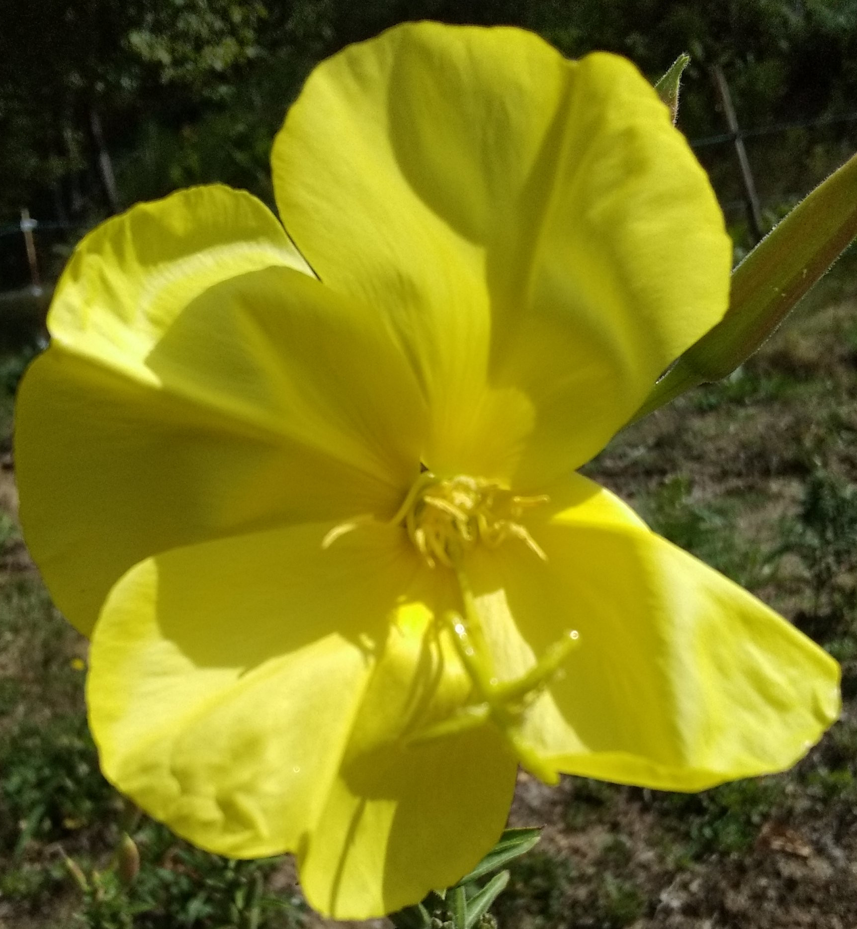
[INFO] camera-to-yellow petal at pixel column 507, row 232 distance: 5.9 inches.
[INFO] the yellow petal at pixel column 507, row 232 measured width: 1.7 inches.
